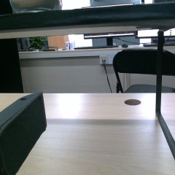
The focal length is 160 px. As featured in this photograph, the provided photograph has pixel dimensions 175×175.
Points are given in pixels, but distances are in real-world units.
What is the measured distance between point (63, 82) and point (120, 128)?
1.477m

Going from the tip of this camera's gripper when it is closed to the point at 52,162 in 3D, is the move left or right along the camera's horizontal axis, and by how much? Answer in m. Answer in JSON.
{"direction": "left", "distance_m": 0.077}

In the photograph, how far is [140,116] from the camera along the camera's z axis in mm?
383

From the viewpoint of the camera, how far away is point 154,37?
1682mm

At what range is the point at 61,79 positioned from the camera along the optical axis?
1.765m

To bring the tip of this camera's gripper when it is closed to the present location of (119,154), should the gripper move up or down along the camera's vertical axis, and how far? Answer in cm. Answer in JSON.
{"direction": "down", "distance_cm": 10.6}

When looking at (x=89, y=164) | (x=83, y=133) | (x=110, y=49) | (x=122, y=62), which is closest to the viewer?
(x=89, y=164)

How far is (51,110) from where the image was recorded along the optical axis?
47.0cm

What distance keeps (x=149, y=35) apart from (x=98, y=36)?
585 millimetres

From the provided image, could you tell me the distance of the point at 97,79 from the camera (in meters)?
1.671

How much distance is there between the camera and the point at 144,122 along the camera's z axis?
35.3 centimetres

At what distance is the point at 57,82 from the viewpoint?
5.863 feet

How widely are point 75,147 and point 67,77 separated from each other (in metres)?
1.479

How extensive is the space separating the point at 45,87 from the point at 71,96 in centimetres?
132.1

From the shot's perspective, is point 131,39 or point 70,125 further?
point 131,39

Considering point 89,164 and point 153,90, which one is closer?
point 89,164

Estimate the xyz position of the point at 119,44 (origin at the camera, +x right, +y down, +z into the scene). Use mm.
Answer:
(417, -545, 1996)

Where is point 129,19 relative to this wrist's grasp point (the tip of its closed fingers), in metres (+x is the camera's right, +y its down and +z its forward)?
(0.022, -0.079, 0.054)

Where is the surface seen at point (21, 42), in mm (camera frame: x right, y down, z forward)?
(-853, -588, 2191)

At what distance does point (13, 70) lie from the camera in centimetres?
149.5

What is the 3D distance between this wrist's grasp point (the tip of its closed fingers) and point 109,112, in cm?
31.6

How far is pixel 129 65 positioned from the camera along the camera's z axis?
1.008 meters

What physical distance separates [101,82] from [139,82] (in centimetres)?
39.3

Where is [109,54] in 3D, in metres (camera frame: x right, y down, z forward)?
(0.222, -0.327, 1.552)

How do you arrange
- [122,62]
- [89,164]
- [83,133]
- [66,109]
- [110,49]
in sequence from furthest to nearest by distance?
[110,49]
[122,62]
[66,109]
[83,133]
[89,164]

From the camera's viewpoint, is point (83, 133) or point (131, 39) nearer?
point (83, 133)

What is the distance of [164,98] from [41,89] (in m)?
1.554
